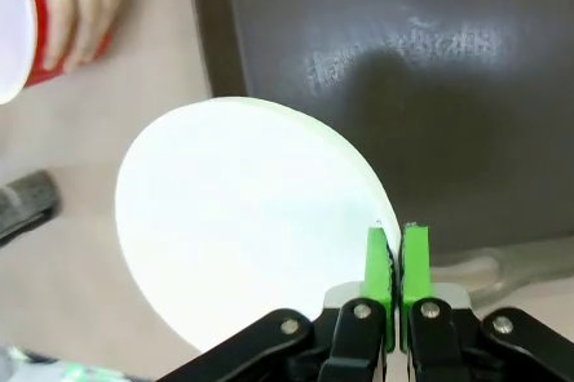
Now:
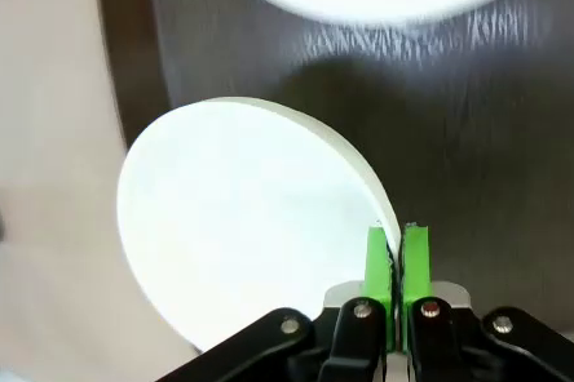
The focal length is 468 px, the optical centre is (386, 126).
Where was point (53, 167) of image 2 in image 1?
[124, 141]
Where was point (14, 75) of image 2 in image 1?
[90, 66]
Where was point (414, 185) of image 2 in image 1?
[424, 131]
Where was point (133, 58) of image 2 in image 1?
[215, 46]
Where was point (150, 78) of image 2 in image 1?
[226, 61]
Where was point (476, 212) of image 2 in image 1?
[468, 149]
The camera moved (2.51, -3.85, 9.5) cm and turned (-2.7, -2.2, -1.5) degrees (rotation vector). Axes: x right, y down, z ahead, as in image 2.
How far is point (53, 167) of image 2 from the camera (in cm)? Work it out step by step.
In image 1: (124, 141)
Lens distortion: too large to triangulate
Depth: about 27.0 cm
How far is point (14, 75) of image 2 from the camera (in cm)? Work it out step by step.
In image 1: (90, 66)
Lens distortion: too large to triangulate
Depth: about 25.9 cm
